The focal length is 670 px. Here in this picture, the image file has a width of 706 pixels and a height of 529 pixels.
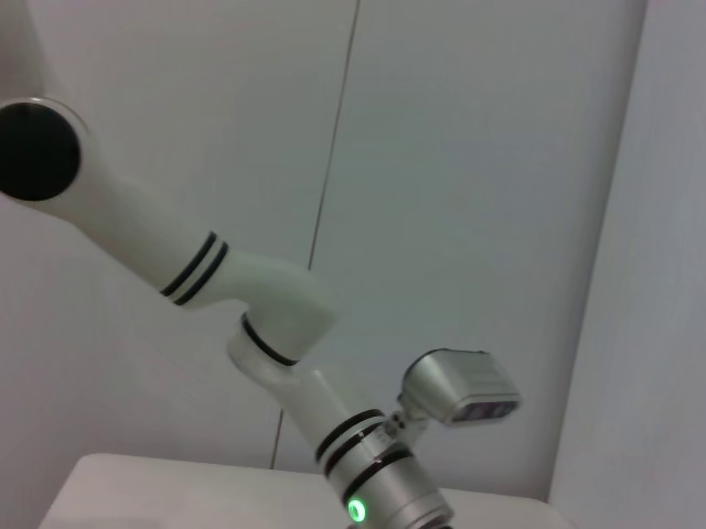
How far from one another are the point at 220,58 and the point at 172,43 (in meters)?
0.051

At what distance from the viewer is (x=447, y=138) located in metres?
0.791

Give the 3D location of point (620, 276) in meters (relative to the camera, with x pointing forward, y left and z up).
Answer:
(0.792, -0.306, -0.011)

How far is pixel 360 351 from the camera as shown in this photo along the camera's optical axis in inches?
31.84

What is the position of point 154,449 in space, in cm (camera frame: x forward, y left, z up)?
(77.6, 23.7, -21.1)

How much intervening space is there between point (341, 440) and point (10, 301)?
46.6 cm

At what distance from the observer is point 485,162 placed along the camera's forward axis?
806 millimetres

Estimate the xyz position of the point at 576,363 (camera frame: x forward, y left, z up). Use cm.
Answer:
(84.6, -27.2, -12.2)

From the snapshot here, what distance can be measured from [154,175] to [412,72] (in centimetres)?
31.3

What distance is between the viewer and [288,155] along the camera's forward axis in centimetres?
75.7

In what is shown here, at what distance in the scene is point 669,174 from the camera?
740 mm

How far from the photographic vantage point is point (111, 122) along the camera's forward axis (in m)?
0.719

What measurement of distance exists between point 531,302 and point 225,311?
0.379m

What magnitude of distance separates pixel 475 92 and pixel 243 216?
310 millimetres

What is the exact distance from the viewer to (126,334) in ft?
2.467

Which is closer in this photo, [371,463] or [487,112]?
[371,463]

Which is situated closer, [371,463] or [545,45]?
[371,463]

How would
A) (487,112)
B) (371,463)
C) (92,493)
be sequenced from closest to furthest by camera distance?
(371,463), (92,493), (487,112)

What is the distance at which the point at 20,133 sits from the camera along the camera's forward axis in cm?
36.5

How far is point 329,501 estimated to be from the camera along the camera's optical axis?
734mm

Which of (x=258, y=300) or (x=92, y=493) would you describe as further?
(x=92, y=493)

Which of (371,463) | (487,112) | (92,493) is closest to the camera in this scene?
(371,463)

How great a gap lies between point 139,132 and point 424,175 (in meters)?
0.323
